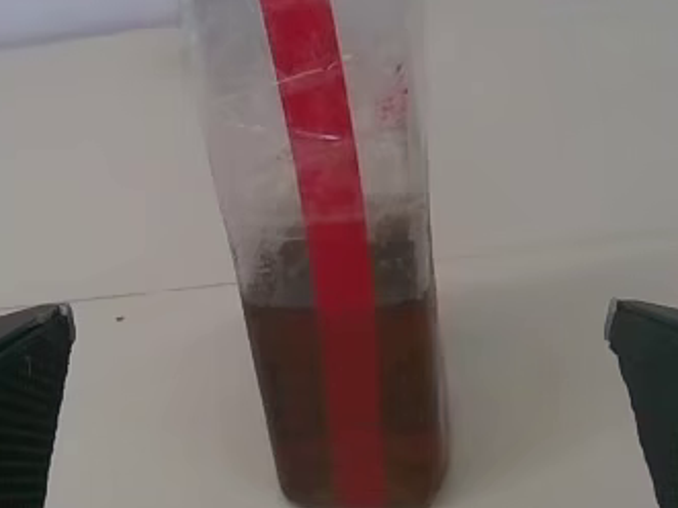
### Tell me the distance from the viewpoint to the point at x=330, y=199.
Approximately 158 mm

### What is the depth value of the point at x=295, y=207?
Approximately 160 mm

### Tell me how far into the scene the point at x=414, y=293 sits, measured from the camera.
Approximately 172 mm

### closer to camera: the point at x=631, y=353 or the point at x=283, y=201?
The point at x=631, y=353

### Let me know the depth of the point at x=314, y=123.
Approximately 151 mm

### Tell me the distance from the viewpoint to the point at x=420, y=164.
Approximately 161 mm

